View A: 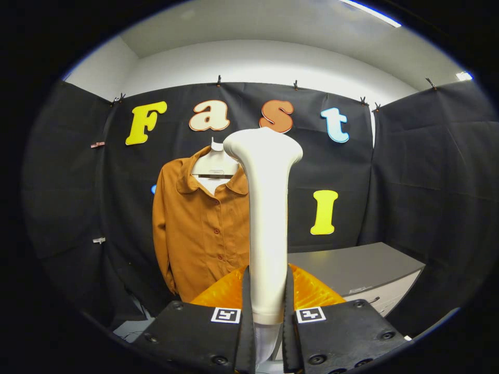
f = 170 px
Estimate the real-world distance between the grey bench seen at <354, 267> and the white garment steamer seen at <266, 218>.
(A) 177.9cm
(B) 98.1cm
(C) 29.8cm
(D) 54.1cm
D
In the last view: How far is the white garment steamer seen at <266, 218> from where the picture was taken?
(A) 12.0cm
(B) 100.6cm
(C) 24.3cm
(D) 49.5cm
A
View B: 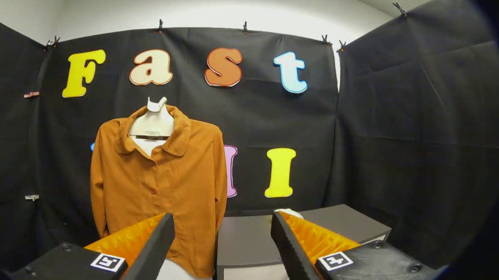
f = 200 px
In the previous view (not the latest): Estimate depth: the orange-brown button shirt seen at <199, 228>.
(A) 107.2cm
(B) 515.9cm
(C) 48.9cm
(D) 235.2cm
C
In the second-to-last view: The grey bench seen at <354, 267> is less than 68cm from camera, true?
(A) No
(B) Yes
B
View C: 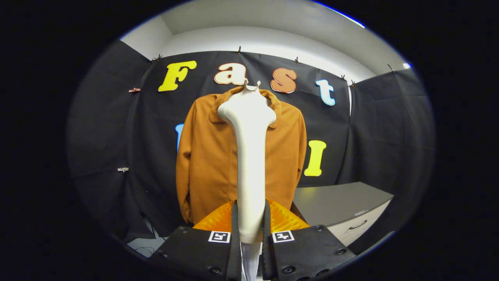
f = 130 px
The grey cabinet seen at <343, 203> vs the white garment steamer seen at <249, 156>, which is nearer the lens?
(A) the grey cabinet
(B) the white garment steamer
B
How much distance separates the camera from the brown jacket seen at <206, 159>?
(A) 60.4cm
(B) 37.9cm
B
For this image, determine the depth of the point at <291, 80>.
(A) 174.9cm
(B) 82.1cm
B
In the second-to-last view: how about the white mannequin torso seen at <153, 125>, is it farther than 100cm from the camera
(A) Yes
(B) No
B
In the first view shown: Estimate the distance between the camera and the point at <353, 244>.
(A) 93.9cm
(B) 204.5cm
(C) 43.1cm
A
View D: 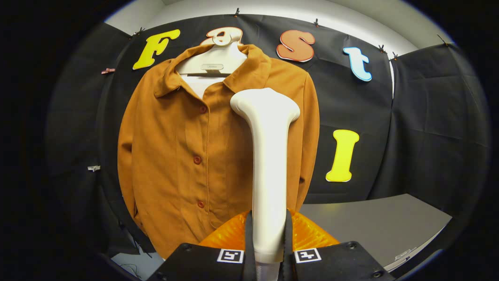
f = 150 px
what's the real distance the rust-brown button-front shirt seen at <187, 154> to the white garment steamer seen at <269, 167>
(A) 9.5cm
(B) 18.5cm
B
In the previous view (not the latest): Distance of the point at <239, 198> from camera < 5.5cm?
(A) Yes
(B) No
B
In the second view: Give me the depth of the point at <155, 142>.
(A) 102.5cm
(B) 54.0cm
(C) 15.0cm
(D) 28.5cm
B
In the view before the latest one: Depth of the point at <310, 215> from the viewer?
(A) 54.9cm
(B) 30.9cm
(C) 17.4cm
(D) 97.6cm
B
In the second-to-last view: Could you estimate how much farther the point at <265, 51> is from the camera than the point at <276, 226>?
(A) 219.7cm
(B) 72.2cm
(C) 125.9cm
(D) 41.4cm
B
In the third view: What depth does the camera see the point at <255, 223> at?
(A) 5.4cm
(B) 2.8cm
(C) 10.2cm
C
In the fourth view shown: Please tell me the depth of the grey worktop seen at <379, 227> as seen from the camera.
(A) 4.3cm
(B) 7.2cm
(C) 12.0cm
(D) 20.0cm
D
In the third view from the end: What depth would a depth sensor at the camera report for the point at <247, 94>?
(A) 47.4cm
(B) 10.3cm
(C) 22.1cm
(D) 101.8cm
D
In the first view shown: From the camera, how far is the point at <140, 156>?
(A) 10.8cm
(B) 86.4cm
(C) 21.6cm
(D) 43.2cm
B
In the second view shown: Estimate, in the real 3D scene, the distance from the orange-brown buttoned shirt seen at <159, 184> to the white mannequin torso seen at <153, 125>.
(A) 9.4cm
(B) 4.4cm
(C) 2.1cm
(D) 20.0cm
D
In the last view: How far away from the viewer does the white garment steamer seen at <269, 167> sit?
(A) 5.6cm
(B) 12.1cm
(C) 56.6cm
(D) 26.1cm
B
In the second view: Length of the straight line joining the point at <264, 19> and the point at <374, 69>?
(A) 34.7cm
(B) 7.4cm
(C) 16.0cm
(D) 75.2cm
D
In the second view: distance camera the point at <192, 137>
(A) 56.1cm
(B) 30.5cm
A
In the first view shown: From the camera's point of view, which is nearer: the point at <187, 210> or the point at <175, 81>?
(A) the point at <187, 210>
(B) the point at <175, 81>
A
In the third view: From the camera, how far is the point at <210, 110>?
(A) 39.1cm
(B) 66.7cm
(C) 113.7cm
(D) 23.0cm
A
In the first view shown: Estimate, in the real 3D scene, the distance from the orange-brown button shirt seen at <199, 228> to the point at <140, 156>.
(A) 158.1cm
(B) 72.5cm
B
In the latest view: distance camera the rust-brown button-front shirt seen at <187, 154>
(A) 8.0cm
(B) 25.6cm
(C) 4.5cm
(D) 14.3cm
B
